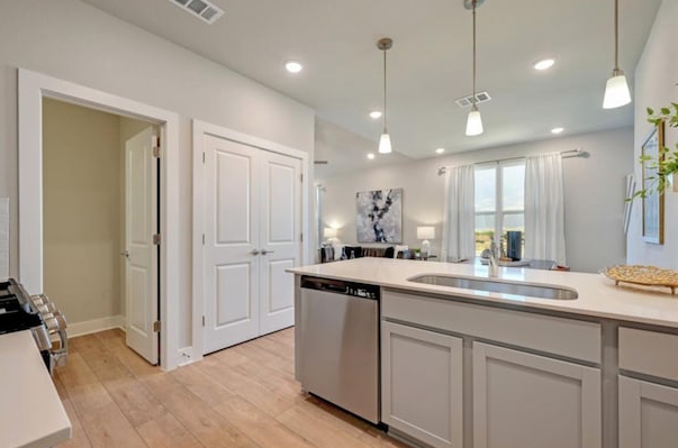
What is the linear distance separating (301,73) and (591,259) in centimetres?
525

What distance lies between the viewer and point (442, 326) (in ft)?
4.82

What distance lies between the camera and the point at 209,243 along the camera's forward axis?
2.73 metres

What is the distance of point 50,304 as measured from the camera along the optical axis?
1.31 metres

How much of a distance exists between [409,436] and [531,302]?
99cm

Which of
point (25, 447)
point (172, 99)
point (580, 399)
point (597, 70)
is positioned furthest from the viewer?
point (597, 70)

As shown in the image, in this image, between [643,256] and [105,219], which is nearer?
[643,256]

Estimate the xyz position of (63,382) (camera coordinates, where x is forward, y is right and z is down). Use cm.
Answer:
(221, -204, 117)

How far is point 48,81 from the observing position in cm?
187

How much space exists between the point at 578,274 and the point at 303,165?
2.79 metres

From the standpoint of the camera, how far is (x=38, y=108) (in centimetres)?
185

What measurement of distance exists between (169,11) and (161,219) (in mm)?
1518

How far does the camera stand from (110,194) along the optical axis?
3435 millimetres

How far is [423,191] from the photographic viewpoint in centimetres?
674

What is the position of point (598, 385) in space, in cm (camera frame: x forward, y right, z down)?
(111, 95, 59)

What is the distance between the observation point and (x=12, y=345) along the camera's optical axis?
0.78 meters

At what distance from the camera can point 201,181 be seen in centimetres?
267

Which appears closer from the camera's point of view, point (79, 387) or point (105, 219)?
point (79, 387)

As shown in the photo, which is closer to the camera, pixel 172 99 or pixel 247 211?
pixel 172 99

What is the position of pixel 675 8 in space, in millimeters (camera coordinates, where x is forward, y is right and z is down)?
(1776, 1932, -1242)

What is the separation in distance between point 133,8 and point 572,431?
3387 millimetres

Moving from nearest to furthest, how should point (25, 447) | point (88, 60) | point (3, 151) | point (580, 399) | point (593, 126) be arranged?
point (25, 447) → point (580, 399) → point (3, 151) → point (88, 60) → point (593, 126)

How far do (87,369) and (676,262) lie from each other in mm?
4127
